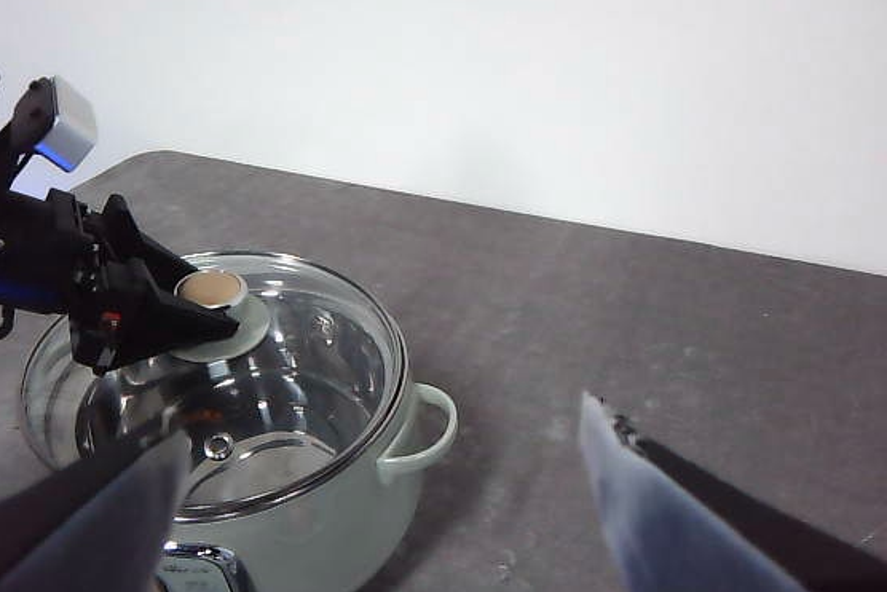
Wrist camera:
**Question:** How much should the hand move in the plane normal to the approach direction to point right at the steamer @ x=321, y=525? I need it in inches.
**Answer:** 1.5 to the left / 7.9 down

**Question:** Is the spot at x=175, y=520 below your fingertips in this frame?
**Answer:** yes

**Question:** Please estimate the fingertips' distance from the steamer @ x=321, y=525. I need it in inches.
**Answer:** 11.7

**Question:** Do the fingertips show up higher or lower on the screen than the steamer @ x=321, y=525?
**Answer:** higher

